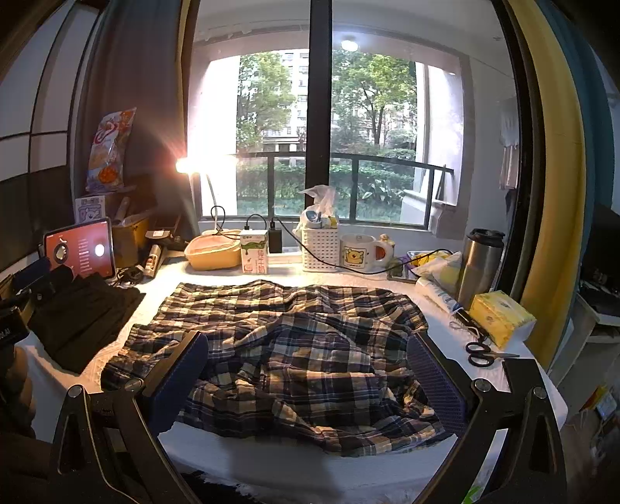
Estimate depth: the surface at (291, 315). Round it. 0.33 meters
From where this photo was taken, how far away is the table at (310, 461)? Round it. 0.18 meters
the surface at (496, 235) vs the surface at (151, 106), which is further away the surface at (151, 106)
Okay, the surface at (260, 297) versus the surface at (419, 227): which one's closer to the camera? the surface at (260, 297)
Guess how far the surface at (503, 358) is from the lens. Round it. 0.28 meters
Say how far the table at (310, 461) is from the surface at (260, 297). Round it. 0.34 meters
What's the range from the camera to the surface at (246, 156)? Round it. 2.01 meters
